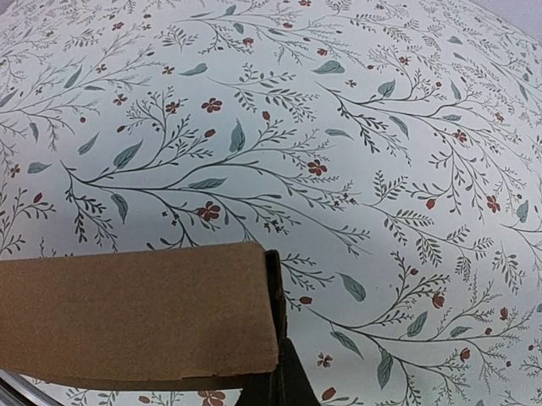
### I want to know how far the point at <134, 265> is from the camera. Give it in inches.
About 3.9 inches from the camera.

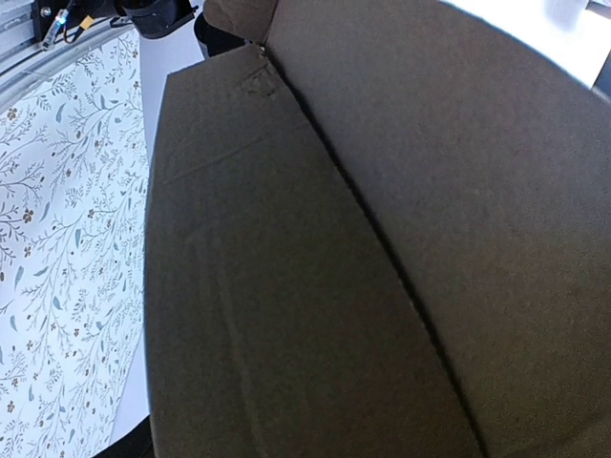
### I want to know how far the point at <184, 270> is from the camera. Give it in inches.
About 2.4 inches from the camera.

